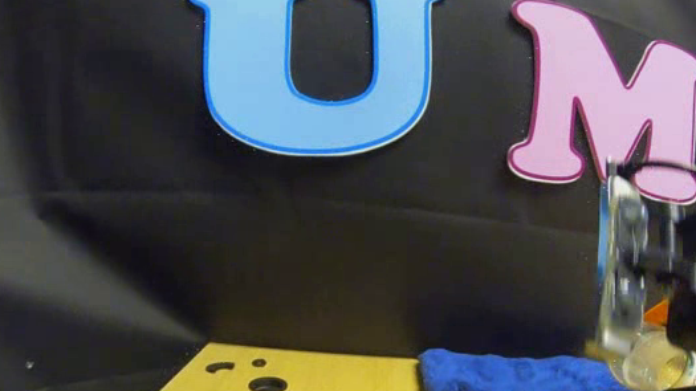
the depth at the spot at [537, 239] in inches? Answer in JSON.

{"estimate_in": 23.0}

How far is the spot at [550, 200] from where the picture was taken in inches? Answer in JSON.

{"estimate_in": 22.5}

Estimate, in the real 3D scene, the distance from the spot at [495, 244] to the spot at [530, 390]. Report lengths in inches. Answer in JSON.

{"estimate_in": 9.7}

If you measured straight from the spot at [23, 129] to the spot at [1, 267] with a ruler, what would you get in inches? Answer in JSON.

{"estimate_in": 9.7}

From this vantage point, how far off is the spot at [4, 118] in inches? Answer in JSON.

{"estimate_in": 20.1}

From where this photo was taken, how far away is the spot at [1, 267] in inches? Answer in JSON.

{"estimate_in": 19.2}

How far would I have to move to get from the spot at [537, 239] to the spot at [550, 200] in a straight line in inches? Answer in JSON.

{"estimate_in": 2.7}

